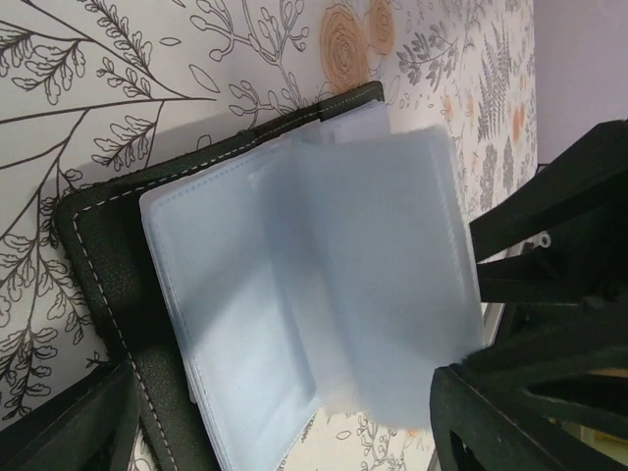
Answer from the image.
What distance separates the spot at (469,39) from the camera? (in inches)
12.8
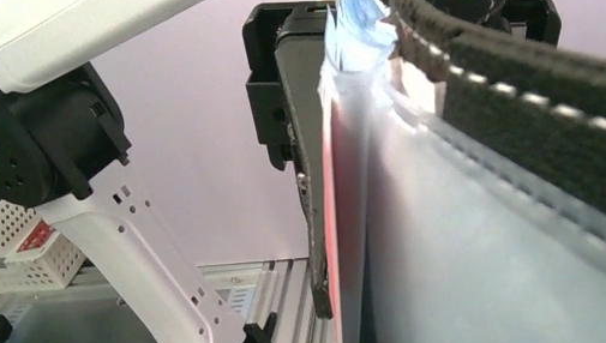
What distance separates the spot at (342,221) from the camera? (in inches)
3.6
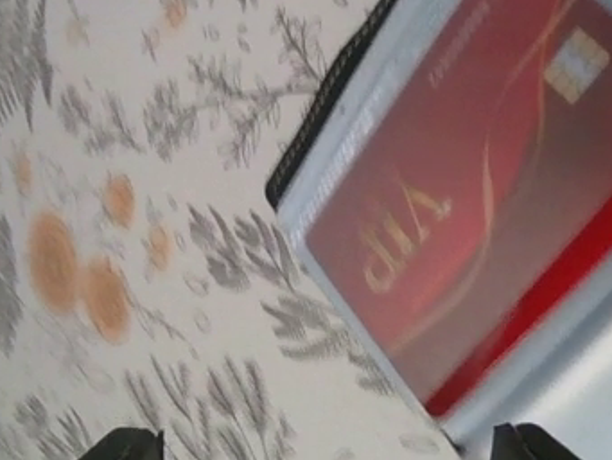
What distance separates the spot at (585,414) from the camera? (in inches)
5.9
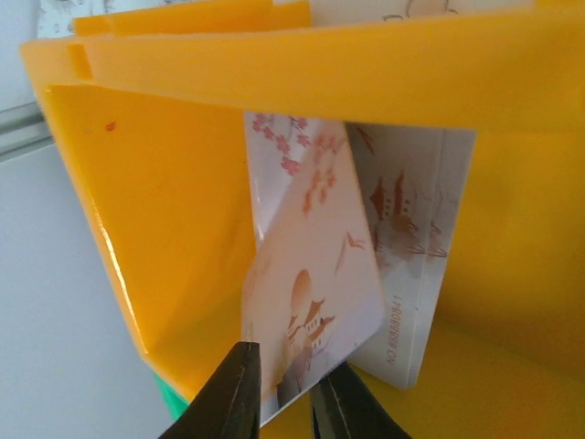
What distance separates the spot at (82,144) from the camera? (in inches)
4.2
